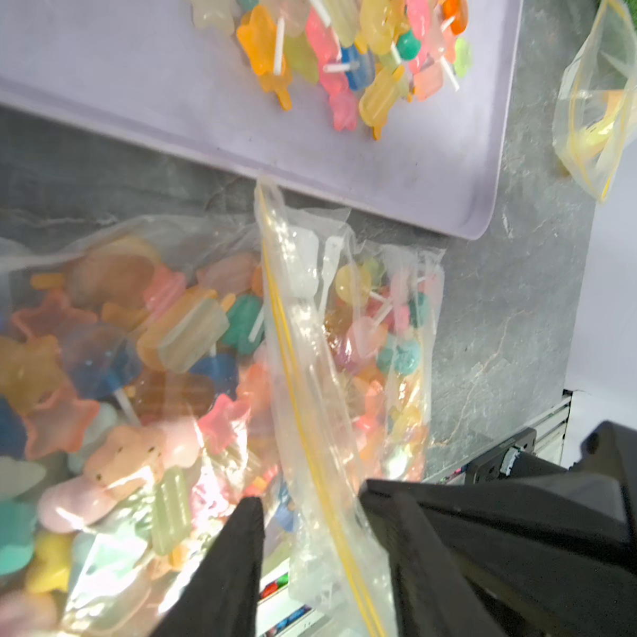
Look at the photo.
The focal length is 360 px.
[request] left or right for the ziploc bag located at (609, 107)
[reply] Right
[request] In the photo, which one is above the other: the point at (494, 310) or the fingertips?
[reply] The point at (494, 310)
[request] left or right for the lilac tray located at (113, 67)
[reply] Left
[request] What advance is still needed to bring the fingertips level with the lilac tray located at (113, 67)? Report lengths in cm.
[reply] 7.3 cm
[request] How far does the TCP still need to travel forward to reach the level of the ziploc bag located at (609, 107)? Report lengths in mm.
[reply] 329 mm
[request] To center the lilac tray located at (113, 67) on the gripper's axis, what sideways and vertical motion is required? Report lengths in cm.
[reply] Left by 6.5 cm, up by 10.2 cm
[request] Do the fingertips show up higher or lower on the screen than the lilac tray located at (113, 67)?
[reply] Lower
